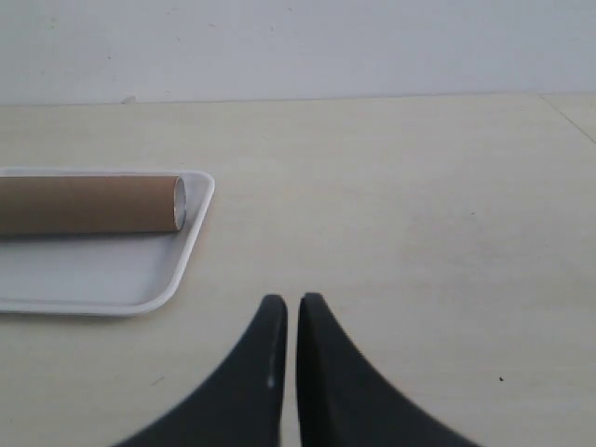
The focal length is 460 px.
Which is the more faraway one, the point at (325, 41) or the tray at pixel (93, 276)?
Options: the point at (325, 41) | the tray at pixel (93, 276)
=> the point at (325, 41)
How far does the point at (65, 46) sit from the tray at pixel (93, 276)?
Options: 0.401 m | 0.226 m | 0.072 m | 0.128 m
=> 0.401 m
For the log: distance between the point at (252, 364) and the point at (17, 130)?
Options: 1.291 m | 0.659 m
=> 0.659 m
If you stretched a string from the point at (325, 41) straight to the point at (450, 108), how long would it be?
Options: 0.091 m | 0.433 m | 0.199 m
=> 0.199 m
Camera-wise, the point at (17, 130) or the point at (228, 175), which is closer?
Options: the point at (228, 175) | the point at (17, 130)
=> the point at (228, 175)
